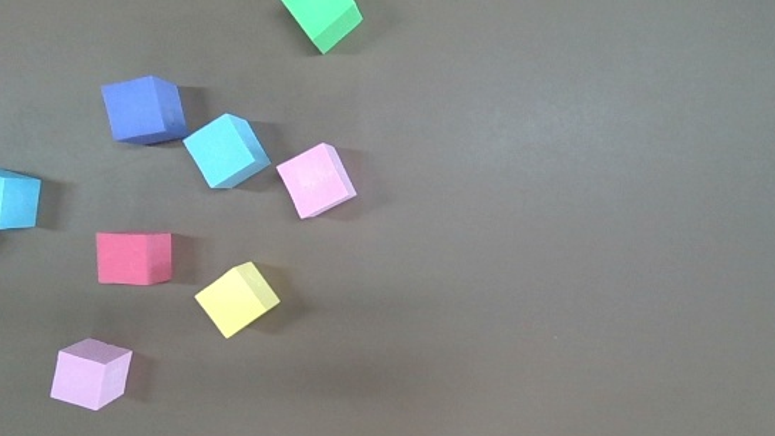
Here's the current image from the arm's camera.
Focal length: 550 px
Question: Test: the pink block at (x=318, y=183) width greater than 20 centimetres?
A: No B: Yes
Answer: A

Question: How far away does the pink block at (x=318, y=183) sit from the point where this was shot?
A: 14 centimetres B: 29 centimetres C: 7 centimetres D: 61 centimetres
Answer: D

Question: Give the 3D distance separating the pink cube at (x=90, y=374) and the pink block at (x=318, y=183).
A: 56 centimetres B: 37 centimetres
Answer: B

